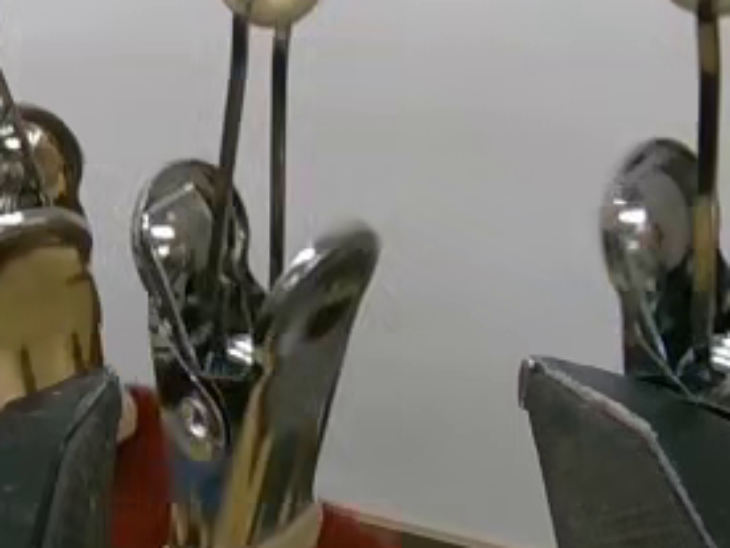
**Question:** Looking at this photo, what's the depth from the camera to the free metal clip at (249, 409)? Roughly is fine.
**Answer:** It's 5 inches away.

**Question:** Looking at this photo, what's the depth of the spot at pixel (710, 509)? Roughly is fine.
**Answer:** It's 3 inches away.

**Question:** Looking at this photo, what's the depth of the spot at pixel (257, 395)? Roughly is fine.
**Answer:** It's 5 inches away.

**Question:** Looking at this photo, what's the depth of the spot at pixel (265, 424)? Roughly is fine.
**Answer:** It's 5 inches away.

